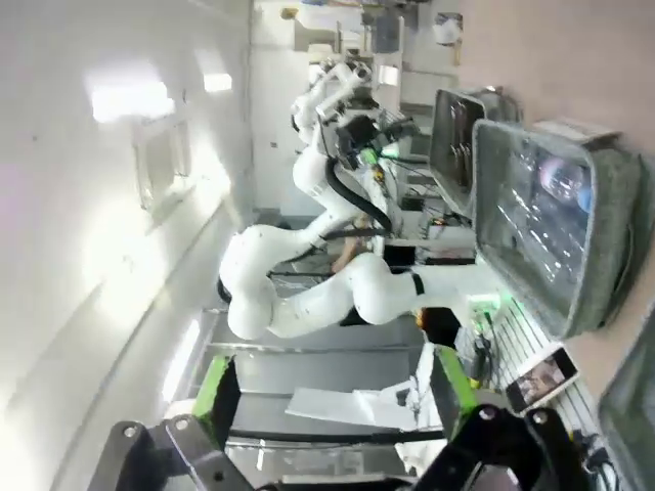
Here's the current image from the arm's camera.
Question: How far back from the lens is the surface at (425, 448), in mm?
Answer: About 1094 millimeters from the camera.

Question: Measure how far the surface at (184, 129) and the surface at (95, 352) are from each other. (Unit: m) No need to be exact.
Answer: I get 2.26 meters.

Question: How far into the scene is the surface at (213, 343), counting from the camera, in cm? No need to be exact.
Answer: About 417 centimeters.

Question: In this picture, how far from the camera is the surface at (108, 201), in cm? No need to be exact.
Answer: Approximately 222 centimeters.

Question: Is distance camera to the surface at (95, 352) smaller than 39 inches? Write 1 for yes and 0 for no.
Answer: 0

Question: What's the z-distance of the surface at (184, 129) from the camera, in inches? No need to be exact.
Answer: The depth is 130 inches.

